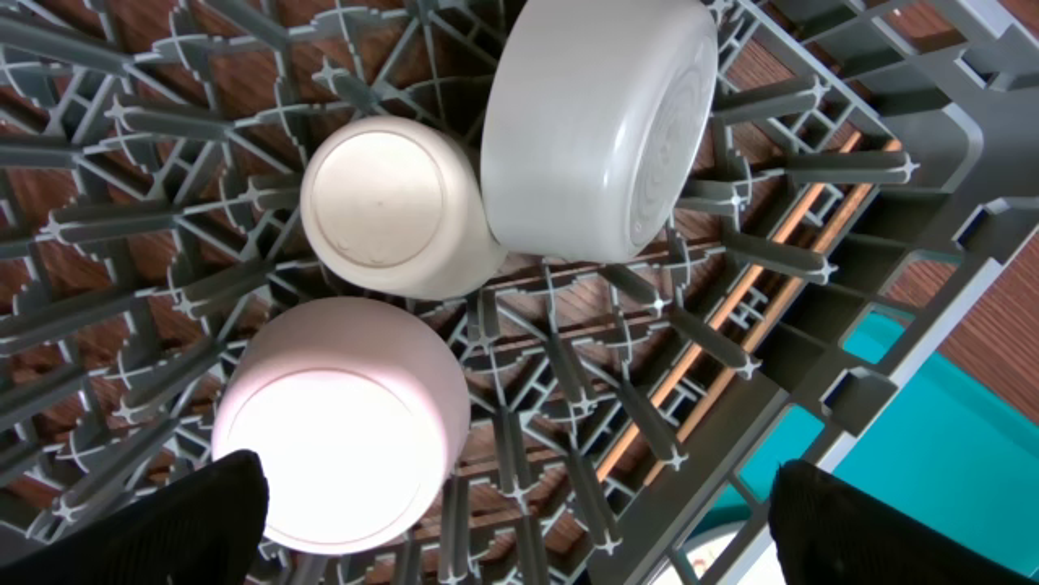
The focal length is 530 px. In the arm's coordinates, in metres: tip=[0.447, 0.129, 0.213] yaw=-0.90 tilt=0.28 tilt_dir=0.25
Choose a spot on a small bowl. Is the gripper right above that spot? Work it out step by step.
Small bowl: pixel (392, 203)
Where the gripper would land: (478, 284)
Gap right in the image ≈ -0.032 m
Gap up in the image ≈ 0.045 m
Image right, in the arm's axes = (cos(yaw), sin(yaw)) = (cos(-0.90), sin(-0.90)) = (0.622, -0.783)
Image up, in the arm's axes = (-sin(yaw), cos(yaw)) = (0.783, 0.622)
Move = gap right · image right + gap up · image up = -0.032 · (0.622, -0.783) + 0.045 · (0.783, 0.622) = (0.015, 0.053) m
New position = tip + move = (0.447, 0.129) + (0.015, 0.053) = (0.462, 0.182) m
Length of the move = √(0.015² + 0.053²) = 0.055 m
Lined up (within 0.02 m)? 0.055 ≥ 0.02, so no
